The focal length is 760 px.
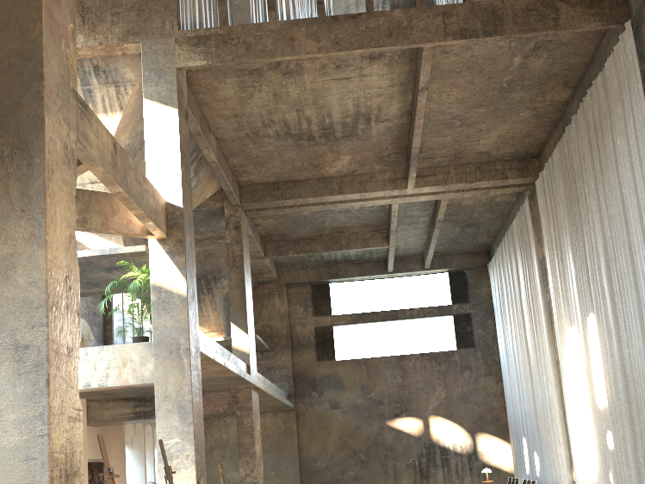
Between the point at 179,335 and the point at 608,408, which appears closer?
the point at 179,335

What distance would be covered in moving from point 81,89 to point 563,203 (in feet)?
35.5

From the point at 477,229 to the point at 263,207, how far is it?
8.94 metres

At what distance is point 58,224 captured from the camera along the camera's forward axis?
235 inches

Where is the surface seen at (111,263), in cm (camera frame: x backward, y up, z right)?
(-1575, -45, -433)

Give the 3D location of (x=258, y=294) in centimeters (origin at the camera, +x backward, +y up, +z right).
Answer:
(-2950, -204, -247)

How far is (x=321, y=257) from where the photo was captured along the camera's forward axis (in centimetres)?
2863

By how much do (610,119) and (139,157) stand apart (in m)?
9.39

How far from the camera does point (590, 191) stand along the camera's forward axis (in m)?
15.8

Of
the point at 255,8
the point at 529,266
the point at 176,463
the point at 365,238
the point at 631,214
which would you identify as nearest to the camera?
the point at 176,463

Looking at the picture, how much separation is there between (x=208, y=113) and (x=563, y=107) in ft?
26.5

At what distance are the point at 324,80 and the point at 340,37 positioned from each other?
6.82ft

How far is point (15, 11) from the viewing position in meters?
6.26

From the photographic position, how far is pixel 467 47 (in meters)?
15.0

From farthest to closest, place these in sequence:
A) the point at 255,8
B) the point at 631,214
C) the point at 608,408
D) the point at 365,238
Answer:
the point at 365,238, the point at 608,408, the point at 255,8, the point at 631,214

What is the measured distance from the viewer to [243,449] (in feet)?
62.1

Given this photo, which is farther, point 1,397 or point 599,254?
point 599,254

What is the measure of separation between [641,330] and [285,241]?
14759mm

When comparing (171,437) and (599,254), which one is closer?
(171,437)

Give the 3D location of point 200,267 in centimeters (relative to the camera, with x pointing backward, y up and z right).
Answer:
(-2527, -86, -404)

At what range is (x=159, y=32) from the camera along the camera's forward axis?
14016 millimetres

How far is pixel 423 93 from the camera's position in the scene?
15.4 m

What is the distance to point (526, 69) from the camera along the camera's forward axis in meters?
15.9
